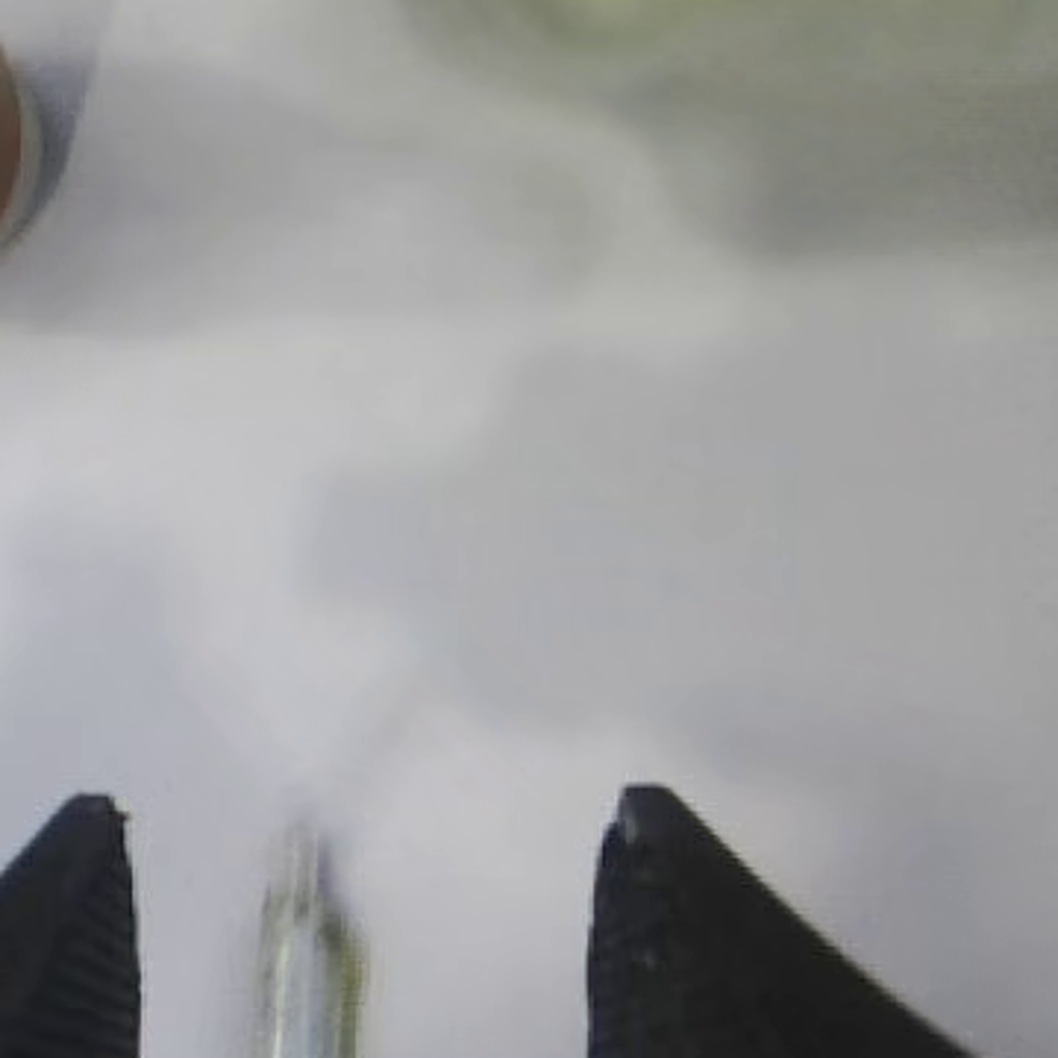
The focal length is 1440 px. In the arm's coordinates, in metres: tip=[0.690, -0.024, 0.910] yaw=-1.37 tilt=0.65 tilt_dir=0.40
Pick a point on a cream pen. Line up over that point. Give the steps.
Cream pen: at (301, 1056)
Where the gripper would land: (453, 834)
Error right in the image ≈ -0.024 m
Error up in the image ≈ -0.033 m
Image right, in the arm's axes = (cos(yaw), sin(yaw)) = (cos(-1.37), sin(-1.37)) = (0.199, -0.980)
Image up, in the arm's axes = (-sin(yaw), cos(yaw)) = (0.980, 0.199)
Move = error right × image right + error up × image up = -0.024 × (0.199, -0.980) + (-0.033) × (0.980, 0.199) = (-0.037, 0.017) m
Target = tip + move = (0.690, -0.024) + (-0.037, 0.017) = (0.653, -0.007) m
Length of the move = √((-0.037)² + 0.017²) = 0.041 m
Lined up already (within 0.02 m)? 0.041 ≥ 0.02, so no
